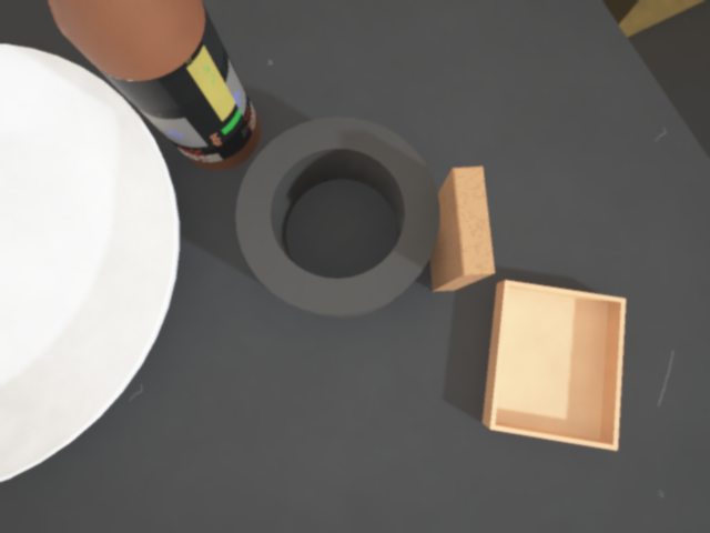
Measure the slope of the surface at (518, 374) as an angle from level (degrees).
0
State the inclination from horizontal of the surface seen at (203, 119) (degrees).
90
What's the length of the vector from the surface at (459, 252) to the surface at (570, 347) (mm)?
125
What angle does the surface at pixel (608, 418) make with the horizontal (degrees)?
90
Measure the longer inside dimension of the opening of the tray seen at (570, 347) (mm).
85
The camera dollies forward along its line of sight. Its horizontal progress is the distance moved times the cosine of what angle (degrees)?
81
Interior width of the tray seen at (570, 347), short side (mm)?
69
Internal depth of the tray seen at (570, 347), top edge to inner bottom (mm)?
13
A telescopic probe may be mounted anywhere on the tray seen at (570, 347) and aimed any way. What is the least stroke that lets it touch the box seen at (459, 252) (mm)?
27
